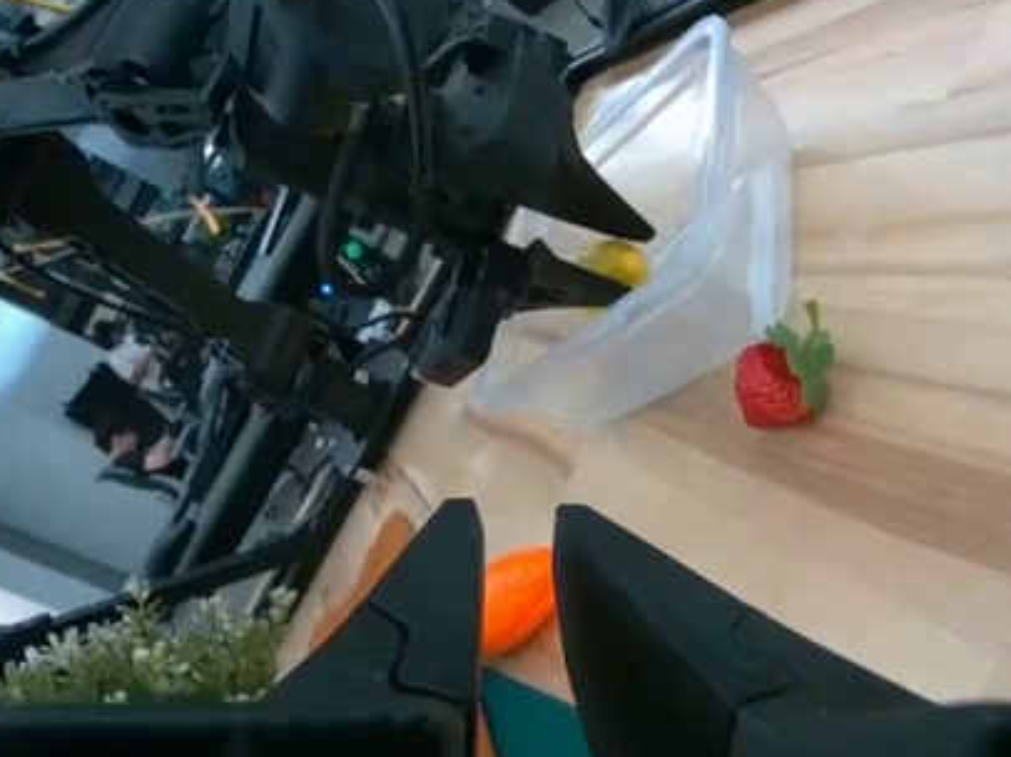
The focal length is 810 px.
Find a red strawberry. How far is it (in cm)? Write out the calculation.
Location: (780, 384)
Edge pixels: (735, 385), (832, 353)
Apparent size = sqrt((832 - 735)^2 + (385 - 353)^2) = 102 px
True size: about 3.5 cm
Distance = focal length * true size / apparent size = 810 * 3.5 / 102 = 27.8 cm
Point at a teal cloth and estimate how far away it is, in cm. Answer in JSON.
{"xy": [536, 730], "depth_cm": 35.2}
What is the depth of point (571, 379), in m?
0.37
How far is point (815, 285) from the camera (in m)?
0.33
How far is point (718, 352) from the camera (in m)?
0.35
